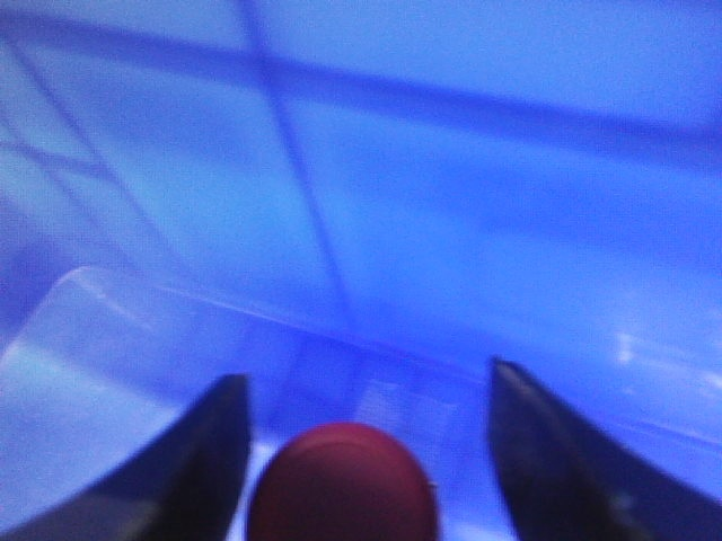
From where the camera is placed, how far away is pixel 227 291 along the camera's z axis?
19.1 centimetres

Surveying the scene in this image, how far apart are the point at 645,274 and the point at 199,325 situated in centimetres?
15.5

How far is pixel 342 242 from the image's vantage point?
0.436ft

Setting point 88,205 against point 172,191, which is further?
point 88,205

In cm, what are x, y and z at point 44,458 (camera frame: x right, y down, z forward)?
(-10.8, 6.7, 18.7)

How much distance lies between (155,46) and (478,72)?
58 millimetres

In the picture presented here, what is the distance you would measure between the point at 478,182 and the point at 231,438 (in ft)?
0.24

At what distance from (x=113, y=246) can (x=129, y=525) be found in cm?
14.0

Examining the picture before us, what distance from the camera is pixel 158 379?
198 mm

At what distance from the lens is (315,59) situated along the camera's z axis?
0.284ft

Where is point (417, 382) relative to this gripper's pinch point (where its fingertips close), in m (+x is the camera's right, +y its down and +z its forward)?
(0.017, 0.009, 0.067)

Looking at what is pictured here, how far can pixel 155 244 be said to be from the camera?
0.18m

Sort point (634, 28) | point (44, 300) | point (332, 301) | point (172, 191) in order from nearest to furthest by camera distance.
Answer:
point (634, 28)
point (172, 191)
point (332, 301)
point (44, 300)

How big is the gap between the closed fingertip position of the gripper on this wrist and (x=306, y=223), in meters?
0.04

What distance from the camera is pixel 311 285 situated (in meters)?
0.16

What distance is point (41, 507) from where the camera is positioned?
0.228 feet

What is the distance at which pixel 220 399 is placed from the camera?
0.11m

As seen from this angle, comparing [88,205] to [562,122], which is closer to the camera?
[562,122]

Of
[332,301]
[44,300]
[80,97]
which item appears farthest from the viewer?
[44,300]

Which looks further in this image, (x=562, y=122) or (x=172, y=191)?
(x=172, y=191)

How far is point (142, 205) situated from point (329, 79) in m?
0.09

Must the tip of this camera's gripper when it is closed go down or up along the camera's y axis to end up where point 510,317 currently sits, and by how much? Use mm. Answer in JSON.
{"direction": "up", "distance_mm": 18}

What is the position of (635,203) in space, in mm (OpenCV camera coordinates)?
(42, -9, 87)

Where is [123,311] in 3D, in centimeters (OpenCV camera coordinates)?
(-9.3, 2.0, 21.3)

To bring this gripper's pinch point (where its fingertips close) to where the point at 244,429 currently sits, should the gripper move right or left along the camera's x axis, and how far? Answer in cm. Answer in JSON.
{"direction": "left", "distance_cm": 2.8}

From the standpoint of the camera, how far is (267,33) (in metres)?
0.09
